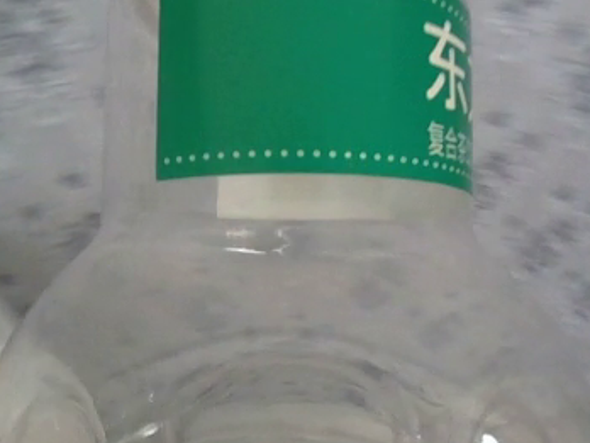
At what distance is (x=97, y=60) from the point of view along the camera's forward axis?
30.9 cm

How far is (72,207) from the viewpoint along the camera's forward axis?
1.188ft

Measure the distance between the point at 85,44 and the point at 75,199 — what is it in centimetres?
9.0

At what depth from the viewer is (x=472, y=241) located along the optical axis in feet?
1.409

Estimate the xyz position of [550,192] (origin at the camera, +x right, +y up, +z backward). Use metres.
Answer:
(0.159, 0.017, -0.425)

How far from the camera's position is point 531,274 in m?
0.477

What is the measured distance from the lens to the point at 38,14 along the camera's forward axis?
291 mm

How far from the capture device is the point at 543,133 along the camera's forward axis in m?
0.392

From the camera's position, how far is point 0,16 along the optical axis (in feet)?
0.943

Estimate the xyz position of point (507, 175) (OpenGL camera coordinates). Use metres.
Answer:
(0.127, 0.026, -0.408)

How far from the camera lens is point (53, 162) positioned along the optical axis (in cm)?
34.1

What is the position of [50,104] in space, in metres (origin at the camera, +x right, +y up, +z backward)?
(-0.117, 0.055, -0.319)

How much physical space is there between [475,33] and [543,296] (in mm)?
236

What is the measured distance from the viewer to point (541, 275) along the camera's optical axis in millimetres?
481
